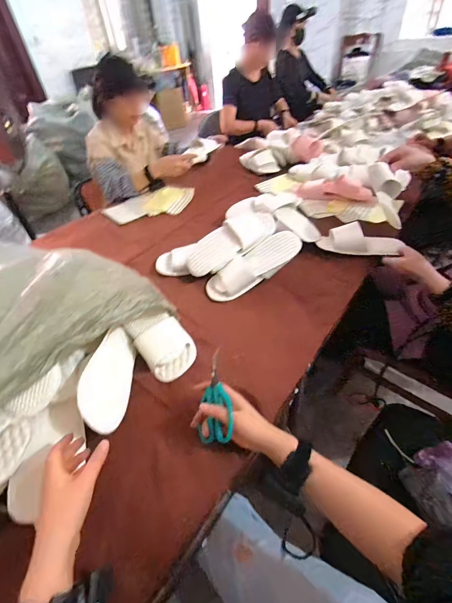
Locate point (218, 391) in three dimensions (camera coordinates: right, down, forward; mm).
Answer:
(-12, 144, 490)

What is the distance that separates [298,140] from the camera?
132.9 centimetres

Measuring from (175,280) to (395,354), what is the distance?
76.4cm

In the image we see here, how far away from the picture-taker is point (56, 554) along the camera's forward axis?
0.322 meters

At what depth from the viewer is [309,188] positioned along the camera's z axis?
3.524 feet

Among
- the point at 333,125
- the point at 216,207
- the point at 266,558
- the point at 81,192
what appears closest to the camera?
the point at 266,558

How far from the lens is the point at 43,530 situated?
33.4 centimetres

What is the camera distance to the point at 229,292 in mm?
731

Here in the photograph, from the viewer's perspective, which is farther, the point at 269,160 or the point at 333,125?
the point at 333,125

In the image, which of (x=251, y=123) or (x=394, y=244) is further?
(x=251, y=123)

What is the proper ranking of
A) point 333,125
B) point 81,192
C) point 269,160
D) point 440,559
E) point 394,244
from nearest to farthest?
point 440,559
point 394,244
point 269,160
point 81,192
point 333,125

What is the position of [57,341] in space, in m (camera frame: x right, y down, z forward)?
(-0.278, 0.065, 0.488)

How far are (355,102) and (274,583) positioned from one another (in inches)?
91.28

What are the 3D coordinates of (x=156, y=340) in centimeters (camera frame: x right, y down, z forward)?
(-14.5, 7.9, 62.3)

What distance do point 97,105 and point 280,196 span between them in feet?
2.882

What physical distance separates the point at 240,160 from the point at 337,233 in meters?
0.705

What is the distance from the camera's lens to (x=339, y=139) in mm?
1755

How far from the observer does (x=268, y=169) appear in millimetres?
1265

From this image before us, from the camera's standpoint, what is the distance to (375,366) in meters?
1.076

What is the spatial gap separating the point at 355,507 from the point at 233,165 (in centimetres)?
125.6

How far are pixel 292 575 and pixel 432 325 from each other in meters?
0.695

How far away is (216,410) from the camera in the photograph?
0.465 metres

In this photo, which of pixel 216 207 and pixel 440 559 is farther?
pixel 216 207
